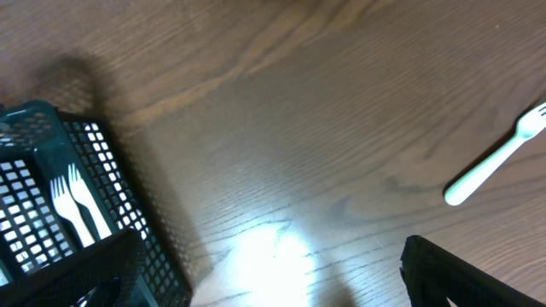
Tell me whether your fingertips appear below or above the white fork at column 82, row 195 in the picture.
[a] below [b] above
a
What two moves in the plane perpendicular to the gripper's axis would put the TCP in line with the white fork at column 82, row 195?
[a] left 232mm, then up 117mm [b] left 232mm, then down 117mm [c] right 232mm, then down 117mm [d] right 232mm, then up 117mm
b
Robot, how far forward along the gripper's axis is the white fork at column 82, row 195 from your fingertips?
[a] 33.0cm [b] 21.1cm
b
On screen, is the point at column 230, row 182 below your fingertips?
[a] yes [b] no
b
